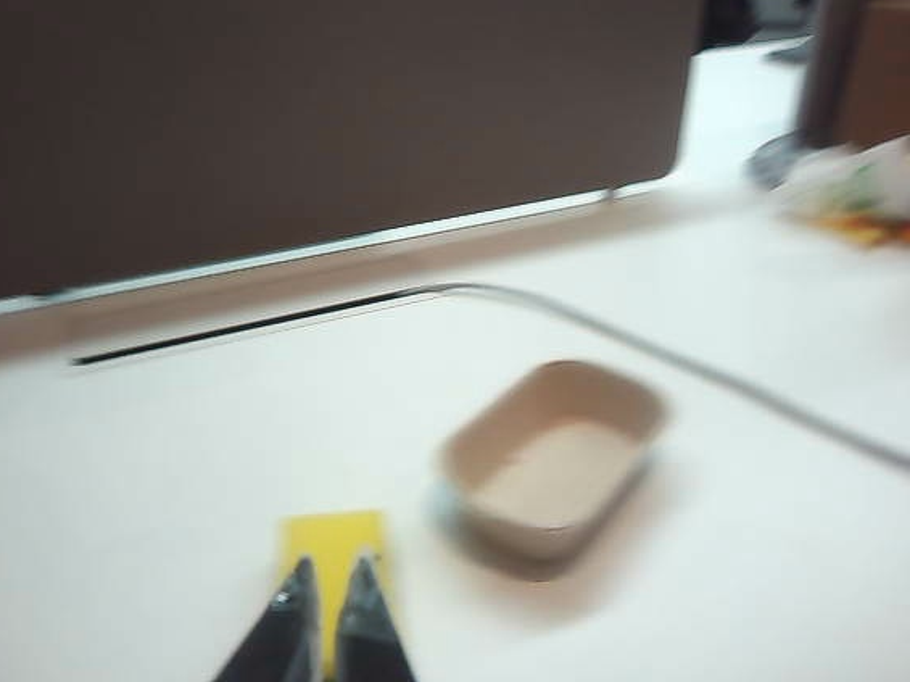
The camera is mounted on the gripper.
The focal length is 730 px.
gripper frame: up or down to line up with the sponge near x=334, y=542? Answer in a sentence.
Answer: In the gripper frame, the vertical direction toward the sponge near x=334, y=542 is down.
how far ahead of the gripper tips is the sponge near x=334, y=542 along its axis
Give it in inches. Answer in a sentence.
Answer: The forward offset of the sponge near x=334, y=542 from the gripper's fingertips along the approach axis is 10.3 inches.
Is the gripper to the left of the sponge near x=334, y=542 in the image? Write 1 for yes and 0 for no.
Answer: 0
